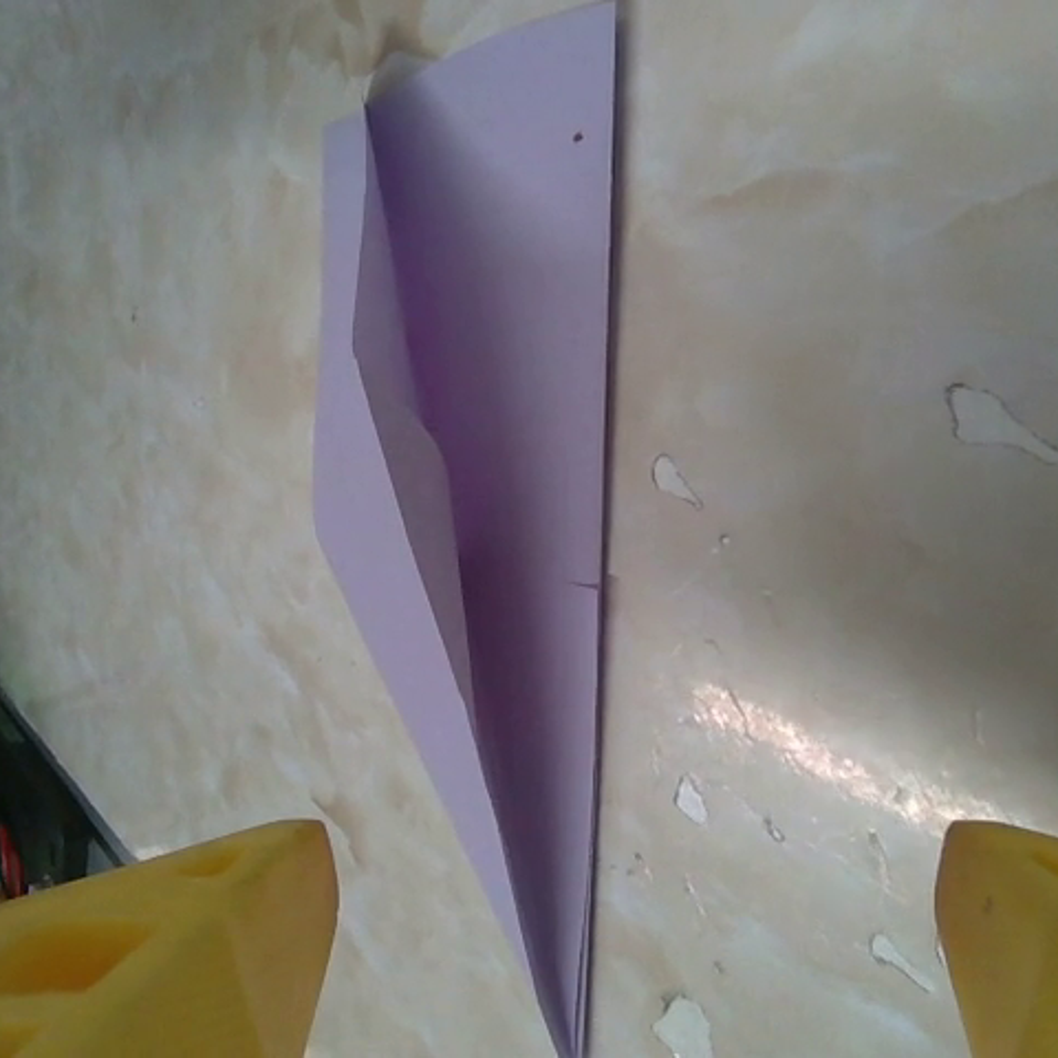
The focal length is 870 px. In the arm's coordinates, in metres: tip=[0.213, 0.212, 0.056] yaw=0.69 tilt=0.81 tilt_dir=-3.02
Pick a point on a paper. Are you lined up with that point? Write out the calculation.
Paper: at (468, 186)
Where the gripper would land if lowered straight down: (844, 765)
Gap right in the image ≈ -0.081 m
Gap up in the image ≈ 0.102 m
Image right, in the arm's axes = (cos(yaw), sin(yaw)) = (cos(0.69), sin(0.69)) = (0.771, 0.637)
Image up, in the arm's axes = (-sin(yaw), cos(yaw)) = (-0.637, 0.771)
Move = gap right * image right + gap up * image up = -0.081 * (0.771, 0.637) + 0.102 * (-0.637, 0.771) = (-0.127, 0.027) m
Target = tip + move = (0.213, 0.212) + (-0.127, 0.027) = (0.086, 0.239) m
Distance to move = sqrt((-0.127)^2 + 0.027^2) = 0.130 m
Lined up (within 0.02 m)? 0.130 >= 0.02, so no
